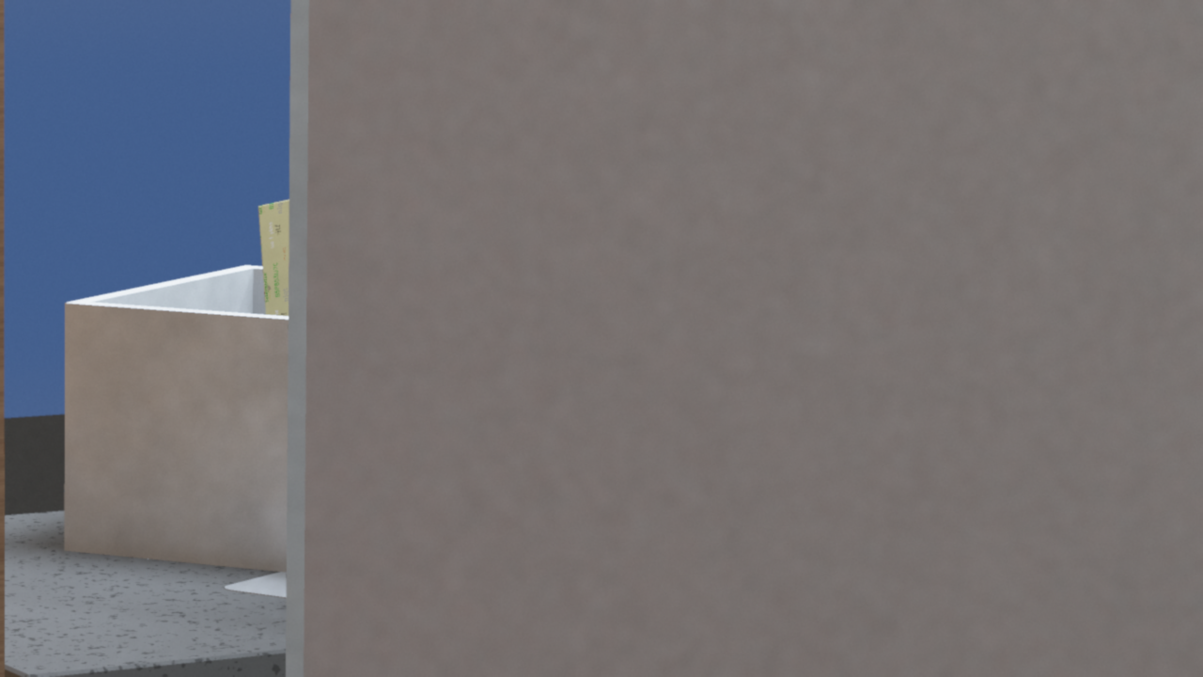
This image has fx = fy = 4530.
### ok so pixel (273, 504) and pixel (59, 461), which one is further away from the camera in this shot
pixel (59, 461)

### Pixel (879, 77) is how far from the camera? Use feet.
8.2 ft

### From the camera's viewpoint, is pixel (111, 294) closer in than pixel (921, 589)? Yes or no?
no

### What depth does the camera see pixel (226, 415) at? Use feet.
9.9 ft

### Distance from camera to pixel (102, 322): does it exceed 20 ft? Yes or no?
no

